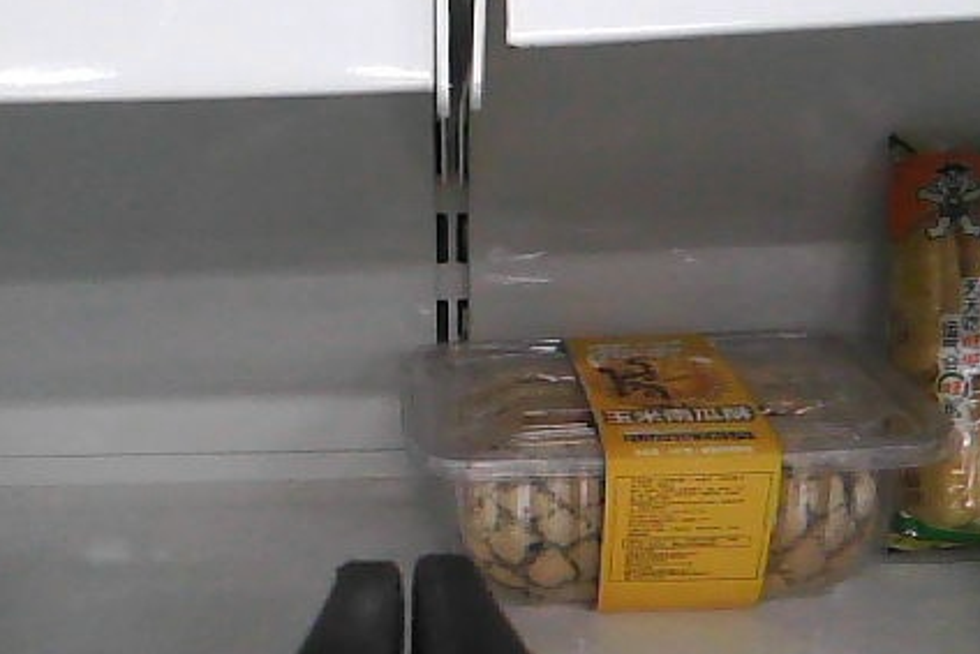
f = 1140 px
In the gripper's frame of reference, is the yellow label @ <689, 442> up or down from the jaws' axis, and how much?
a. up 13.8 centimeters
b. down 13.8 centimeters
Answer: b
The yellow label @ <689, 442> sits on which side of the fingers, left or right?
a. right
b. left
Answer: a
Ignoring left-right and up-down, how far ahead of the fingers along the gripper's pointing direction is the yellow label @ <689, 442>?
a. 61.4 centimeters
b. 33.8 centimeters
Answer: b
